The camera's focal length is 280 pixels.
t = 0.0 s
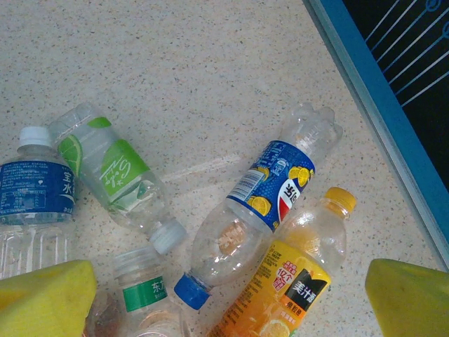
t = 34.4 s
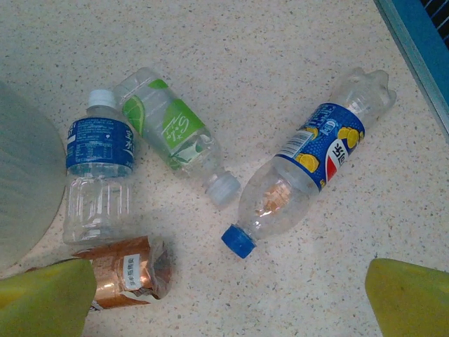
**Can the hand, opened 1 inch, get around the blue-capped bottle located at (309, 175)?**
no

